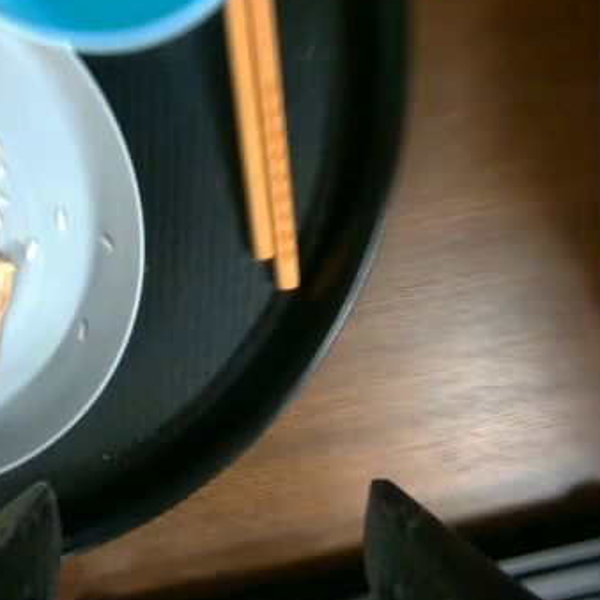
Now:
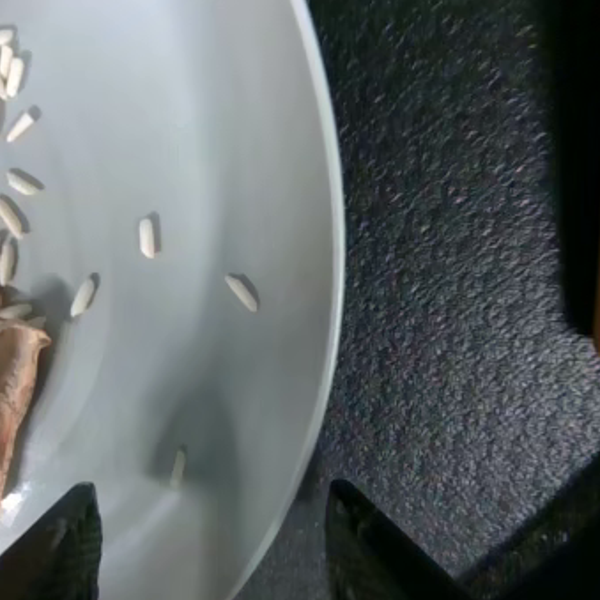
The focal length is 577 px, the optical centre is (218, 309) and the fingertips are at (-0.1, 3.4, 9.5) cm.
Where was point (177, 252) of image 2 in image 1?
[75, 225]
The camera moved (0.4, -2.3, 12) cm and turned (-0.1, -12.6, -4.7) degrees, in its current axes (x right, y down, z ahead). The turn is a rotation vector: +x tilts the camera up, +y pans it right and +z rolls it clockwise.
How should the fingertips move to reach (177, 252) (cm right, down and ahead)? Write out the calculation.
In image 1: (75, 225)
Lens distortion: small
With the camera's turn undone = (75, 225) rotated by (0.1, 12.6, 4.7) degrees = (212, 220)
Shift in x = 212 - 177 = 35 px
Pixels from centre = 212 - 218 = -6 px
Depth = (focal length * move right - pixels from centre * move ahead) / shift = (577 * 0.4 - (-6) * 12) / 35 = (230.8 - (-72)) / 35 = 302.8 / 35 = 8.7 cm
Right of the camera = (x - centre x) * depth / focal length = (177 - 218) * 8.7 / 577 = -0.6 cm
Down from the camera = (y - centre y) * depth / focal length = (252 - 309) * 8.7 / 577 = -0.9 cm
From the fingertips = (right, down, depth) - fingertips = (-0.6, -0.9, 8.7) - (-0.1, 3.4, 9.5) = (-0.5, -4.3, -0.8) cm
Is that point where the fingertips would close? no
